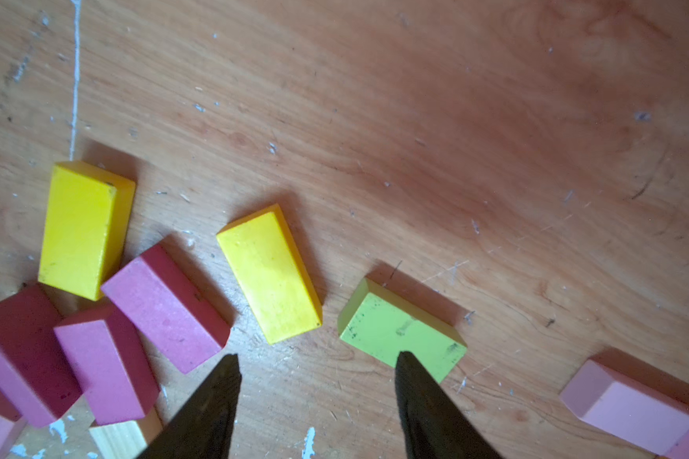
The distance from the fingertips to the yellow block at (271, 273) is five centimetres.
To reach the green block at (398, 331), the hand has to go right.
